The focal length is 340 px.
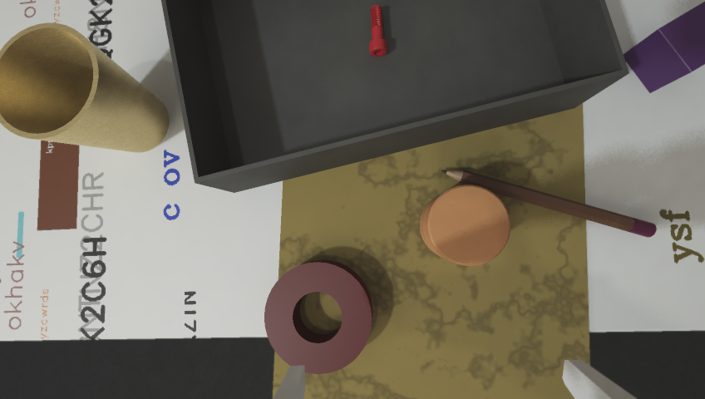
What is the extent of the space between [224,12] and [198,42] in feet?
0.123

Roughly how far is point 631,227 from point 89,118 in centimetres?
32.7

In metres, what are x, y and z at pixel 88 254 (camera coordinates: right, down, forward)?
(-0.199, 0.042, 0.257)

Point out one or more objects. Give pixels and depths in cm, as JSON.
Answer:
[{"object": "cup", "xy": [62, 86], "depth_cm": 22.3}, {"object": "block", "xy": [670, 51], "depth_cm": 20.3}, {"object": "cylinder", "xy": [465, 225], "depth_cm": 18.9}, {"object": "bolt", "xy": [377, 32], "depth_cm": 23.6}, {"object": "pencil", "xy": [555, 203], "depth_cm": 22.0}, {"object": "bin", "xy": [342, 91], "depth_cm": 24.5}]

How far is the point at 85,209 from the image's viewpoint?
260 mm

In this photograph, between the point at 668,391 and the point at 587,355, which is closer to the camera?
the point at 587,355

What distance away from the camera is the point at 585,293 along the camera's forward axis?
222 mm

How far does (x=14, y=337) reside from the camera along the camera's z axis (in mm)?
256

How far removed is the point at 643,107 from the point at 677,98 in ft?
0.073

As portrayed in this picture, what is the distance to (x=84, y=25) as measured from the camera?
274 mm

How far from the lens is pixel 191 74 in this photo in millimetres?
220

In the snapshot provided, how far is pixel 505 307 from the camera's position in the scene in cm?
22.5

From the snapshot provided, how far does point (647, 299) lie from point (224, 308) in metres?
0.282

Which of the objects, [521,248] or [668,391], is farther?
[668,391]

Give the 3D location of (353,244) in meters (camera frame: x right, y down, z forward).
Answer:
(0.001, 0.032, 0.238)

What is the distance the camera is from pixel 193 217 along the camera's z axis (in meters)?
0.252

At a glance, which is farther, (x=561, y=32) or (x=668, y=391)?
(x=668, y=391)

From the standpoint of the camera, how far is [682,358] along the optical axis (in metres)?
0.869
